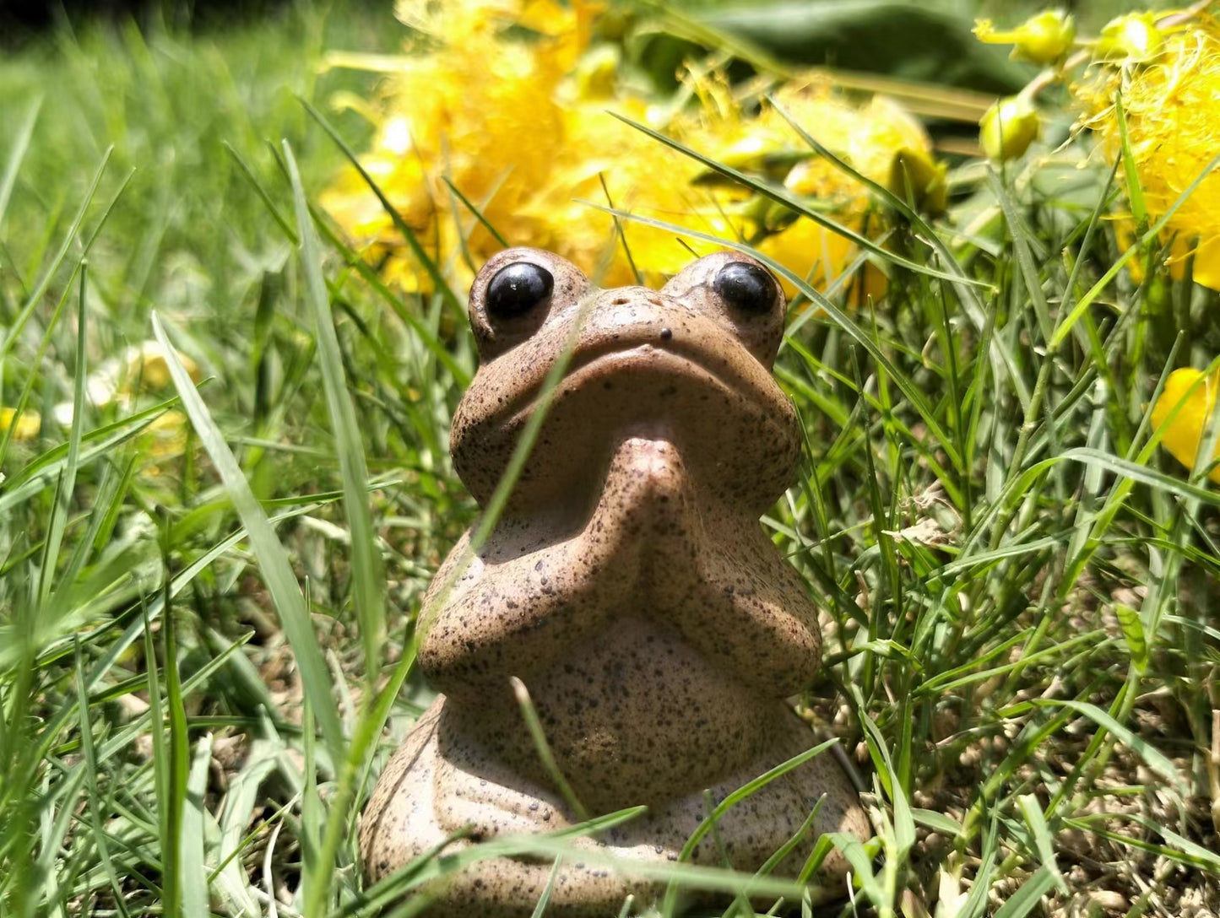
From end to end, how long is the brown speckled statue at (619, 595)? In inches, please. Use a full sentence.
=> The object referred to as the brown speckled statue at (619, 595) is roughly 3.6 inches long.
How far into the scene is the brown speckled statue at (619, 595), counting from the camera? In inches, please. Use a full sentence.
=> By my estimate, the brown speckled statue at (619, 595) is 10.3 inches from the camera.
